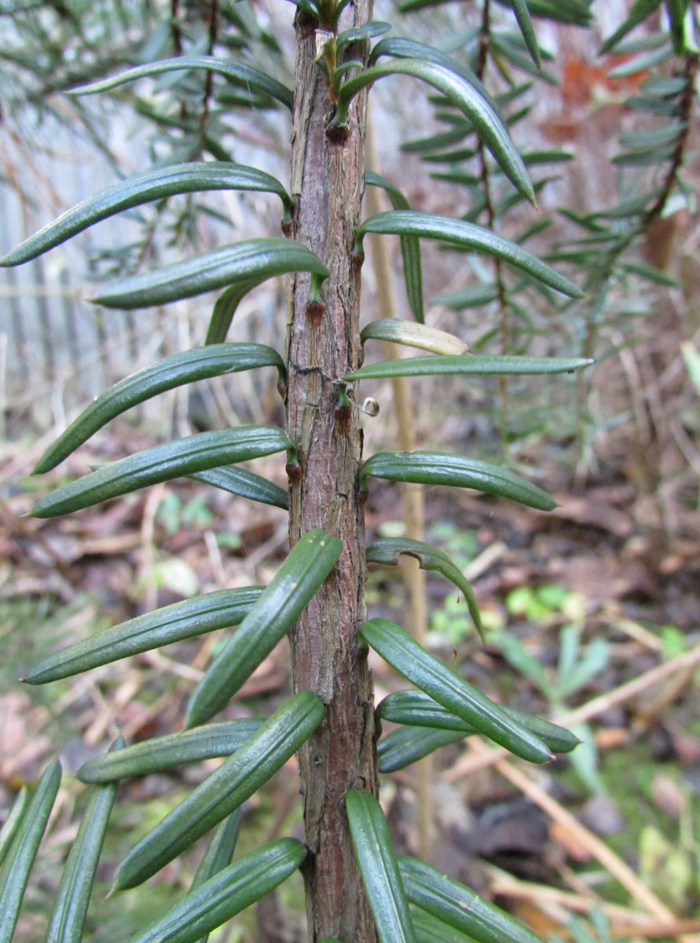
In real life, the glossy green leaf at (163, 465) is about 2.9 centimetres long.
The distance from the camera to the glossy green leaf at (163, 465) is 9.1 centimetres.
